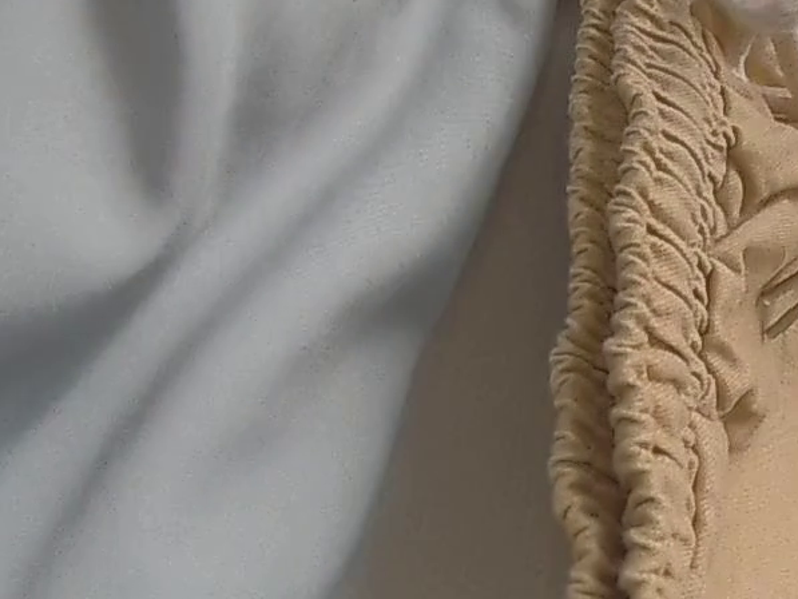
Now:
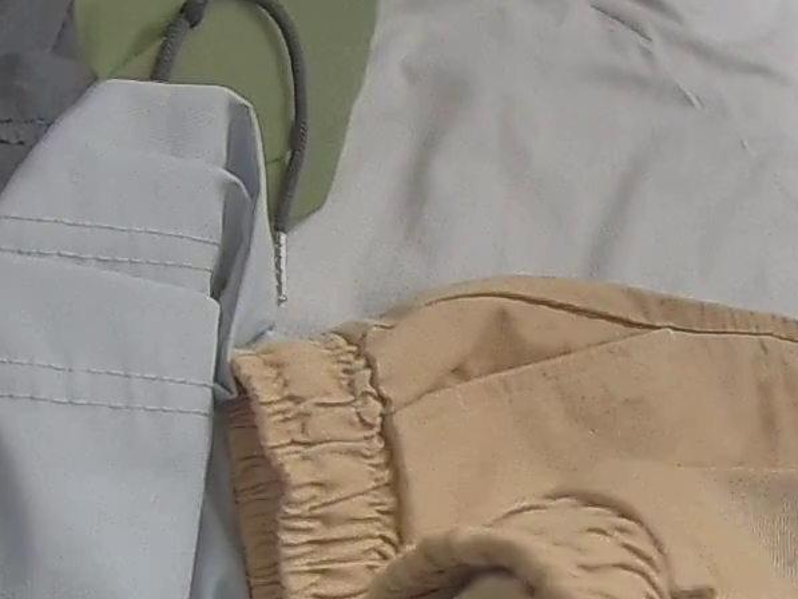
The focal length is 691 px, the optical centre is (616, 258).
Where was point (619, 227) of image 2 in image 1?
out of view
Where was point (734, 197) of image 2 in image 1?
out of view
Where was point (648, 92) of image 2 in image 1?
out of view
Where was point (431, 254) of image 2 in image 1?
out of view
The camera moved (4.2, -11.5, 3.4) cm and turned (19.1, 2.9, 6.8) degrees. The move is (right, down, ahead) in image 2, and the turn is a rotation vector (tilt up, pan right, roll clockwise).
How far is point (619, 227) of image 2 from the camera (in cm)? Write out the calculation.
In image 1: out of view, so can't triangulate
Depth by eye ≈ 31.9 cm
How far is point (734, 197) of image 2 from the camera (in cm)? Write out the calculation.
In image 1: out of view, so can't triangulate
Depth by eye ≈ 42.5 cm
